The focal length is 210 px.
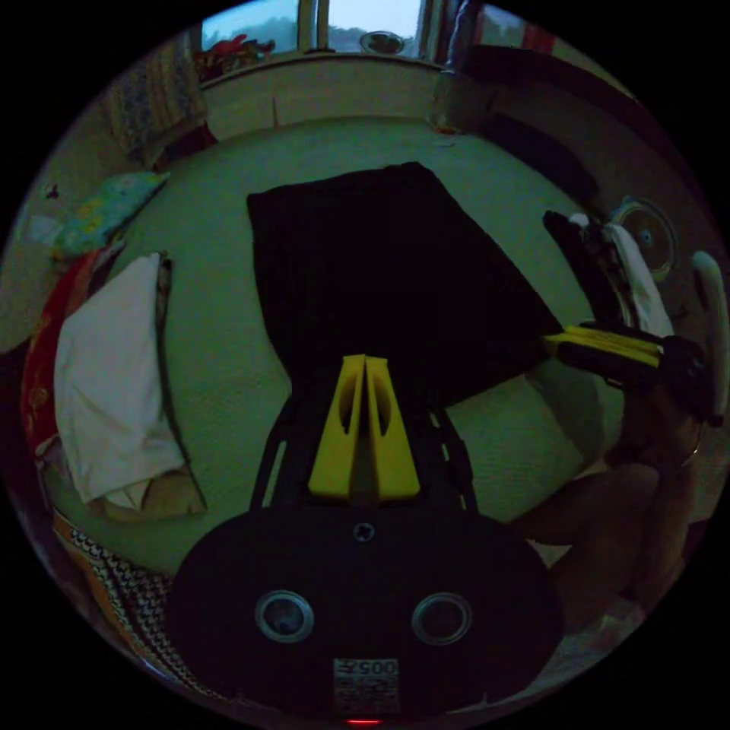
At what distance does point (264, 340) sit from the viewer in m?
0.418

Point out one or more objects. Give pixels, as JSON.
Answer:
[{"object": "pale green bed", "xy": [220, 341]}, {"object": "window", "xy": [345, 15]}]

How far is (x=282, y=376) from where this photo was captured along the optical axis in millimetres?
403

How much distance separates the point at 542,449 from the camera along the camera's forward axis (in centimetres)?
39.1
